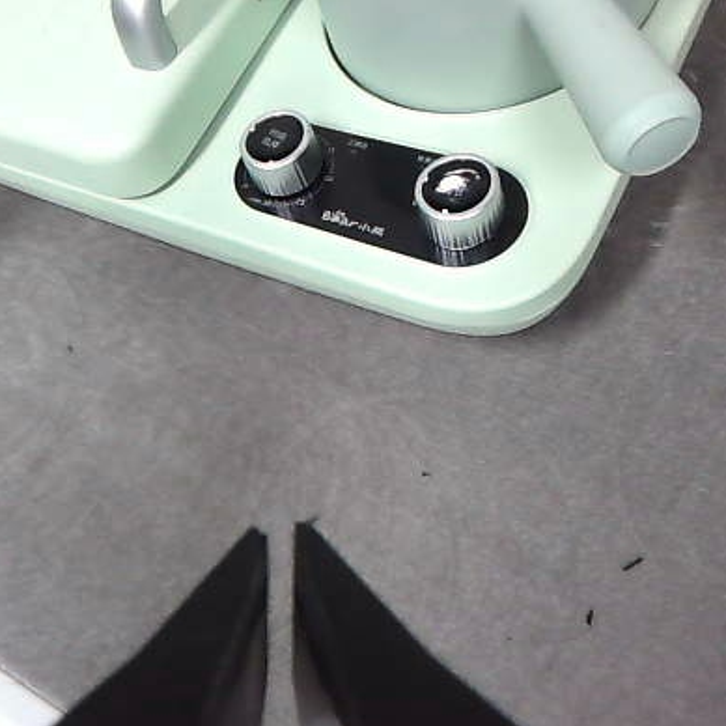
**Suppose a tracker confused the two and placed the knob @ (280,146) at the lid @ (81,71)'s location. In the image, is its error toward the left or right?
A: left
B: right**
A

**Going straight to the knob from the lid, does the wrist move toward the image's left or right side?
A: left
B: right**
B

